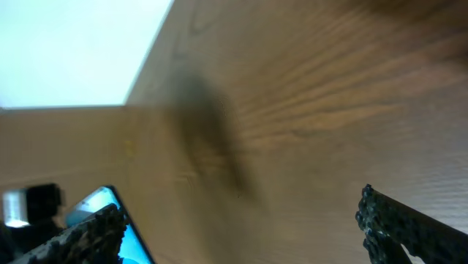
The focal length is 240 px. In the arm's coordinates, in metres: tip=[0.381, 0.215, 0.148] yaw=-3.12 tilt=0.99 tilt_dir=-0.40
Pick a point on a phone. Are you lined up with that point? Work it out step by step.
Phone: pixel (103, 194)
Where the gripper would land if it went straight down: (395, 166)
Error right in the image ≈ -0.217 m
Error up in the image ≈ -0.050 m
Image right, in the arm's axes = (cos(yaw), sin(yaw)) = (cos(-3.12), sin(-3.12)) = (-1.000, -0.022)
Image up, in the arm's axes = (-sin(yaw), cos(yaw)) = (0.022, -1.000)
Move = error right · image right + error up · image up = -0.217 · (-1.000, -0.022) + (-0.050) · (0.022, -1.000) = (0.216, 0.055) m
New position = tip + move = (0.381, 0.215) + (0.216, 0.055) = (0.597, 0.270) m
Length of the move = √(0.216² + 0.055²) = 0.223 m
Lined up (within 0.02 m)? 0.223 ≥ 0.02, so no
